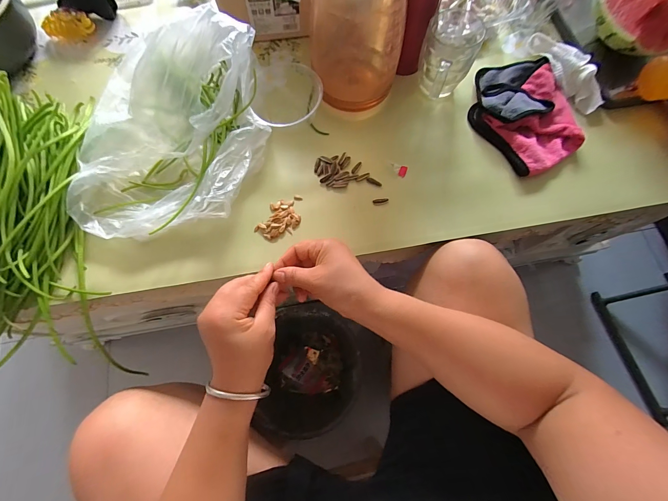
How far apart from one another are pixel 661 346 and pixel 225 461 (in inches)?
50.38

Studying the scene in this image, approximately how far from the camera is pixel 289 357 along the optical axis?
69.9 cm

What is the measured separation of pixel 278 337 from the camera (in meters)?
0.689

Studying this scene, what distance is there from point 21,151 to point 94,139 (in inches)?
3.09

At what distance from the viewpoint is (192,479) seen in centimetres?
27.9

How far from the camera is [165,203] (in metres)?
0.399

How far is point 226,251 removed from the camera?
39.7 centimetres

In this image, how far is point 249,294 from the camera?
0.308 m

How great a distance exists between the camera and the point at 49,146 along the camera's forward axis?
40.9 cm

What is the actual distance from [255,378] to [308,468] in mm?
220

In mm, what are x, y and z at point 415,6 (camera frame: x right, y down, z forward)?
(109, -324, 409)

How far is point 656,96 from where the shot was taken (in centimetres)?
46.1

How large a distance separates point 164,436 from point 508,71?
2.335 ft

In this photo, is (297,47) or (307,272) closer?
(307,272)

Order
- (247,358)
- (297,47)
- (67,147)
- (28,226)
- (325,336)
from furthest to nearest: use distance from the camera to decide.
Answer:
(325,336)
(297,47)
(67,147)
(28,226)
(247,358)

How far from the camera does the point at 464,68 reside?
442 mm

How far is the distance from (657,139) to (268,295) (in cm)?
64.8

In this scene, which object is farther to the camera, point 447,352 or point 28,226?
point 28,226

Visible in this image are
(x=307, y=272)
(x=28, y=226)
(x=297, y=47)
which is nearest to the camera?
(x=307, y=272)

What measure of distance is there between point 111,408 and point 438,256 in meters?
0.442

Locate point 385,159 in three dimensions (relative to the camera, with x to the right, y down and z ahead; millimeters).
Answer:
(77, -135, 456)

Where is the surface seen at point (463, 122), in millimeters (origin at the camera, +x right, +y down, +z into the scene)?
(199, -197, 474)
